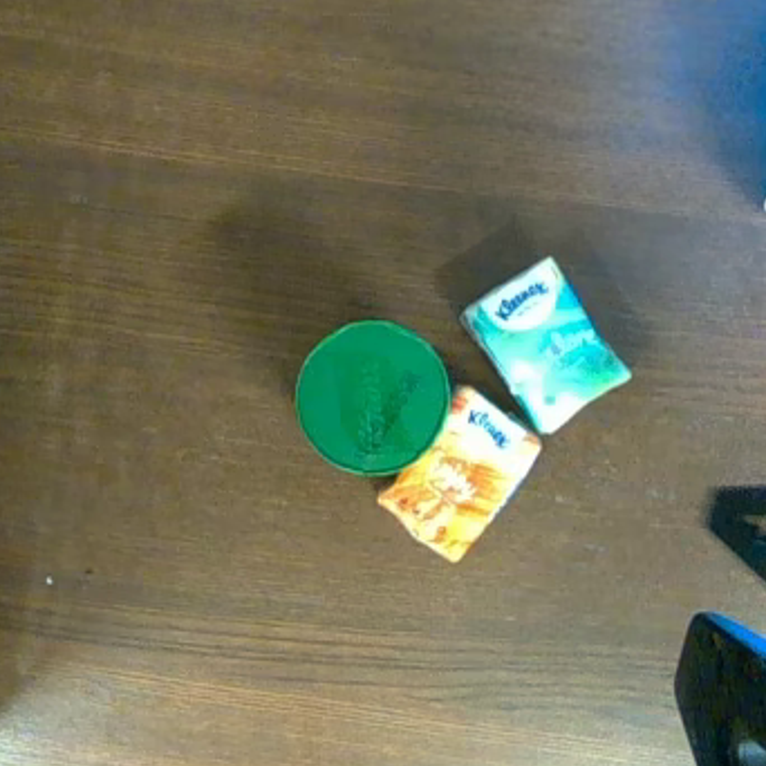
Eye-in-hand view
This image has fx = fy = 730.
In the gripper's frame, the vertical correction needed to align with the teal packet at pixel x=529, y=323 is 5.1 centimeters down.
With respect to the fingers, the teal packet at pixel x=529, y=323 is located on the right.
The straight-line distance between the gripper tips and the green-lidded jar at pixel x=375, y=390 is 21.9 centimeters.
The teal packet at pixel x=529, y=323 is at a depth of 36.1 centimeters.
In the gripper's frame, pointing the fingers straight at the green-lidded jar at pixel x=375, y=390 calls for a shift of 2.2 centimeters to the right and 6.0 centimeters down.
